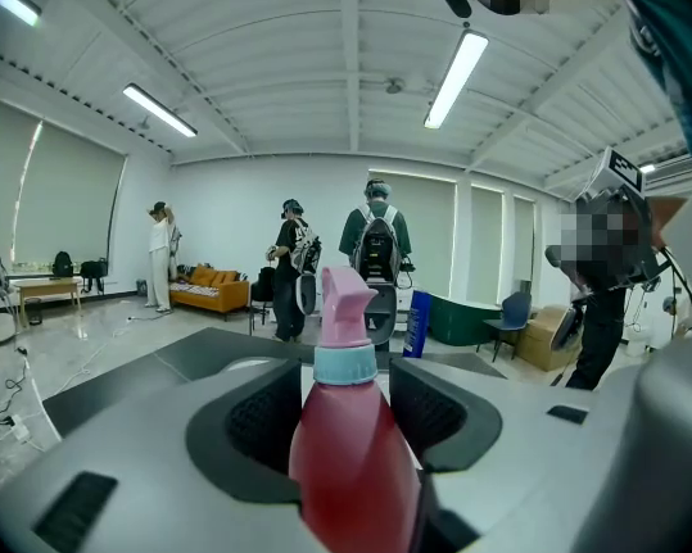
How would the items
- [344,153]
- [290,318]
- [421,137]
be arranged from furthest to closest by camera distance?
[344,153], [421,137], [290,318]

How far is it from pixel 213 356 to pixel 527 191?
5165mm

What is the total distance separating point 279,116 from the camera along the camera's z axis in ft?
7.20

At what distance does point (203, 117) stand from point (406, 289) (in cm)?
368.7

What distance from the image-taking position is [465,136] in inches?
86.82

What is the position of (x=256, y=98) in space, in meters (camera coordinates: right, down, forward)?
(-1.184, -2.278, 1.795)

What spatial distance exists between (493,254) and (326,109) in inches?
147.35

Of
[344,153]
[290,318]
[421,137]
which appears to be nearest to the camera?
[290,318]

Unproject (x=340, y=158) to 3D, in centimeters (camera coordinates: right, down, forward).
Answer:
(-9.9, -205.3, 302.3)

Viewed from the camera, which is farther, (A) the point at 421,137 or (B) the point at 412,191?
(B) the point at 412,191

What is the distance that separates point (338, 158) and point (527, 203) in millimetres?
4008

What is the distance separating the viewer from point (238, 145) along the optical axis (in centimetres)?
263.9

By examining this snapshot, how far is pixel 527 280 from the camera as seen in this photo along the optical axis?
3.12 meters

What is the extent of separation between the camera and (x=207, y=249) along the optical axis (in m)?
3.24

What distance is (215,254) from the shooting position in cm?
324.6

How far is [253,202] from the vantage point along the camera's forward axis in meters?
3.14

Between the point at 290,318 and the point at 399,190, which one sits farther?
the point at 399,190

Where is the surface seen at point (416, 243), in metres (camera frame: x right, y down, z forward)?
(1.226, -0.574, 3.203)

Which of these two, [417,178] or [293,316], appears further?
[417,178]

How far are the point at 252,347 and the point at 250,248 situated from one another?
313.0 centimetres

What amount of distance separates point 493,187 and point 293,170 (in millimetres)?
3787

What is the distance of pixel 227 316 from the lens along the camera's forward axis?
2.84 meters

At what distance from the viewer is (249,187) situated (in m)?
3.12
